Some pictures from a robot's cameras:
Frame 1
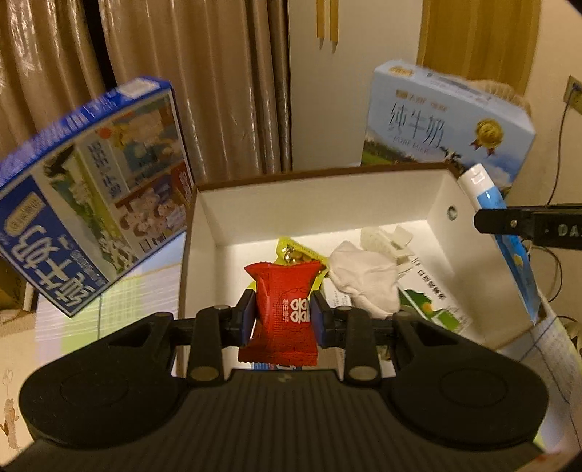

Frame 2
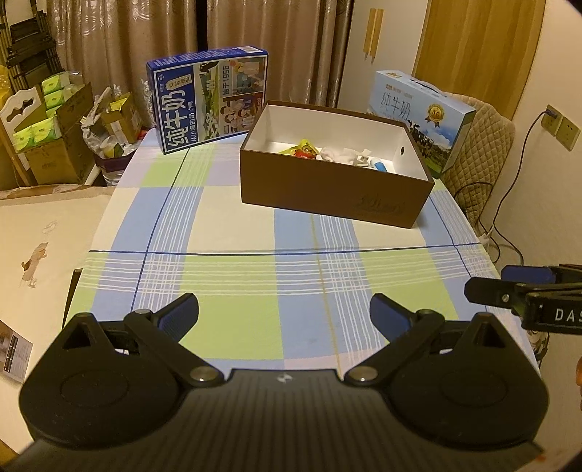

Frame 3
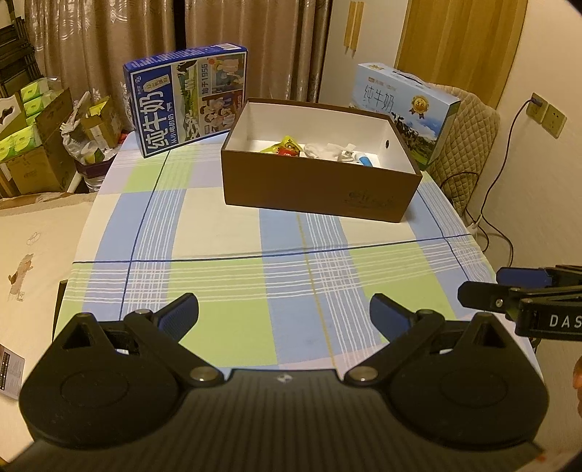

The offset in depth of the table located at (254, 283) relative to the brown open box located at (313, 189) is -2.4 in.
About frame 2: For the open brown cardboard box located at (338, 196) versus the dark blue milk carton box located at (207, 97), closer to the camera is the open brown cardboard box.
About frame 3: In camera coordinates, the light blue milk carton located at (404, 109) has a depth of 23.2 in.
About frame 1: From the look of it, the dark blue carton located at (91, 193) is 9.9 in from the camera.
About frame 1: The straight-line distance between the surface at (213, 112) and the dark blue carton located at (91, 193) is 43.8 in.
